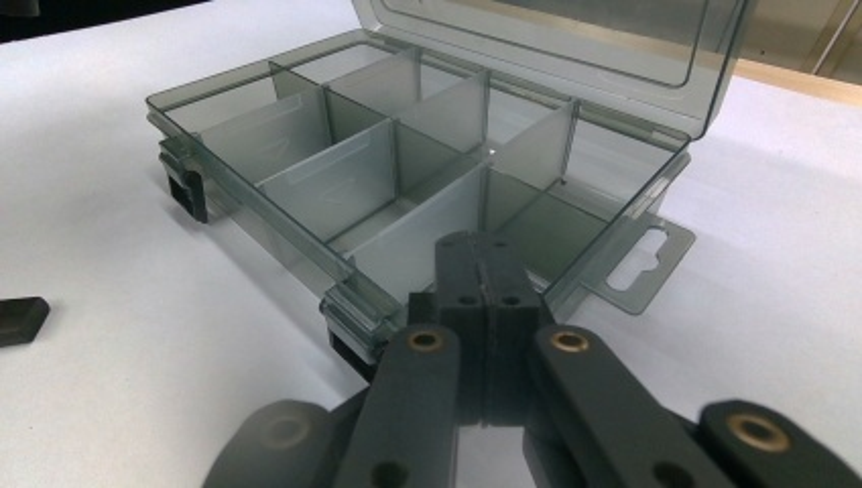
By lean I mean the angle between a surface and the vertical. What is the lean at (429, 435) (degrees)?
67
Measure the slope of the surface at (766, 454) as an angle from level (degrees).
26
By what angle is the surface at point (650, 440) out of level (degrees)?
22
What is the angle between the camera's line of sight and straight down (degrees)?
47
